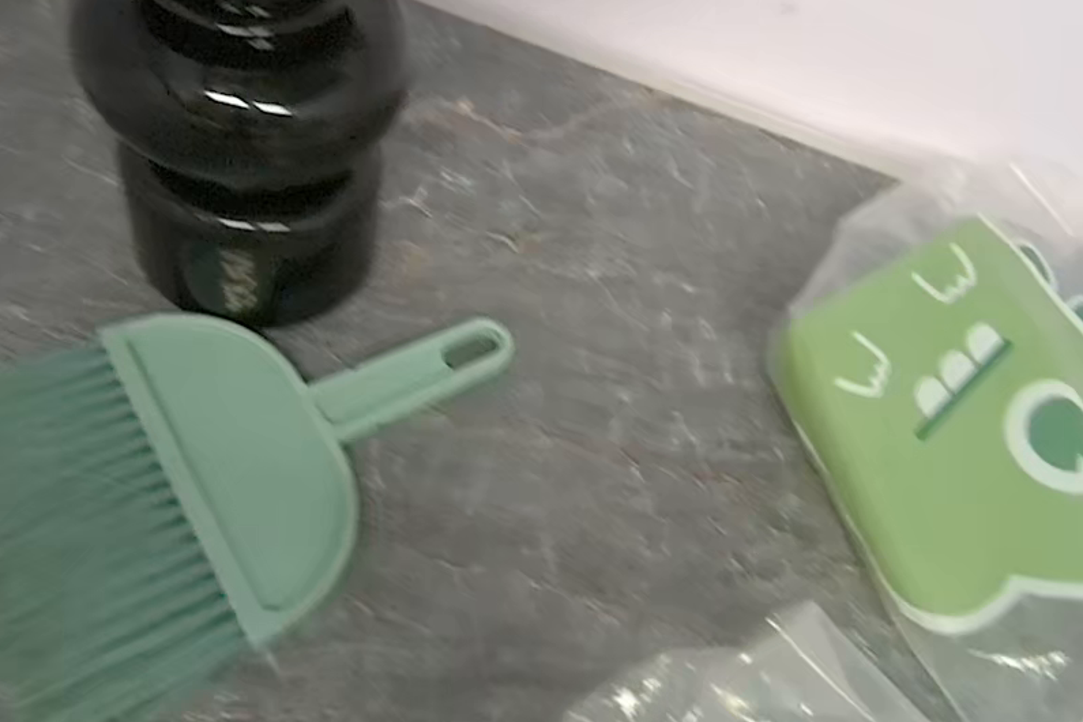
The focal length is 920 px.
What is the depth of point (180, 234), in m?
0.314
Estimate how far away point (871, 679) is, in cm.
32.2
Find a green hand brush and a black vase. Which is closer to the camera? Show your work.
Green hand brush: at (146, 493), depth ≈ 29.5 cm
Black vase: at (236, 27), depth ≈ 26.3 cm
Compare the depths: 26.3 < 29.5
Closer: black vase
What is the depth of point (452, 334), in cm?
36.0
